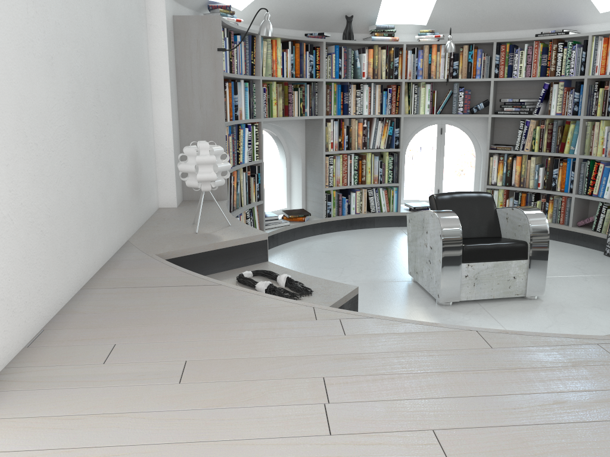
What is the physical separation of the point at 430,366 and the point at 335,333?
35cm

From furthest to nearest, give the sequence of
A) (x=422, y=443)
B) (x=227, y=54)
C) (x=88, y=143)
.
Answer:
(x=227, y=54), (x=88, y=143), (x=422, y=443)

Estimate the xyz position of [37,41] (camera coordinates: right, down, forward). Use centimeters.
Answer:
(-93, -59, 183)

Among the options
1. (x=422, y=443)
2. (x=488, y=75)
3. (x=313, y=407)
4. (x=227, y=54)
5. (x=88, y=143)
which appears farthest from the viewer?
(x=488, y=75)

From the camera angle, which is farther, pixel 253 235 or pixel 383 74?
pixel 383 74

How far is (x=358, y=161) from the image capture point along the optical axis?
5.87 meters

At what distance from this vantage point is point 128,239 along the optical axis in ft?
9.72

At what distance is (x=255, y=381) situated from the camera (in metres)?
1.47

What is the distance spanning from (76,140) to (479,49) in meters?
4.92

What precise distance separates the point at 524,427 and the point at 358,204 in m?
4.75

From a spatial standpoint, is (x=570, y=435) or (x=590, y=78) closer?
(x=570, y=435)

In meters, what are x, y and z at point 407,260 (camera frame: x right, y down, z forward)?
(0.94, 0.44, 4.84)

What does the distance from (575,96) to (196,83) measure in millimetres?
3692

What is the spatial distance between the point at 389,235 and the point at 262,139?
1.80 m

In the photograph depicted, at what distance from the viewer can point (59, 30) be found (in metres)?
2.02

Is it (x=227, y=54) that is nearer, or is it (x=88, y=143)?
(x=88, y=143)

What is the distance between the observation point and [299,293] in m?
2.60

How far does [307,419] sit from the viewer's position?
4.25ft

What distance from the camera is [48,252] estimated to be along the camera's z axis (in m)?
1.88

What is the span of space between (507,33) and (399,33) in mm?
1159

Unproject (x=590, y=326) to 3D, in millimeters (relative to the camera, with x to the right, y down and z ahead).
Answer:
(1861, 741, 3439)

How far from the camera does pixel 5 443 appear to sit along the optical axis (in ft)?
3.97

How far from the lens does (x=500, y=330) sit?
178cm
